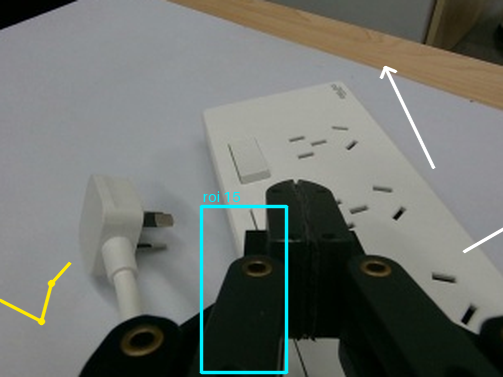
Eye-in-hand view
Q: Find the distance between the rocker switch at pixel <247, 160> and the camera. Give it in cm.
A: 16.8 centimeters.
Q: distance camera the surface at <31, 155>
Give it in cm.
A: 22.8 centimeters.
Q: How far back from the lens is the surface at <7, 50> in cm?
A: 33.4 centimeters.
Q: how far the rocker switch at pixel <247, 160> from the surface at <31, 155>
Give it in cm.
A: 14.8 centimeters.
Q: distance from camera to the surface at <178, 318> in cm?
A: 14.5 centimeters.
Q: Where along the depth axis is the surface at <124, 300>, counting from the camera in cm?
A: 11.6 centimeters.
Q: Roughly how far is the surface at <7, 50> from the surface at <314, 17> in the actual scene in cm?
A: 29.8 centimeters.
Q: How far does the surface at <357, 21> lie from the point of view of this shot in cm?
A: 133.0 centimeters.
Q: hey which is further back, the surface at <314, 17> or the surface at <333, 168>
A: The surface at <314, 17>.
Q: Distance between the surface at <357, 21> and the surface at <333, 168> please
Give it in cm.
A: 137.1 centimeters.
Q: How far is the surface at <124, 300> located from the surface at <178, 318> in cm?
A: 3.6 centimeters.
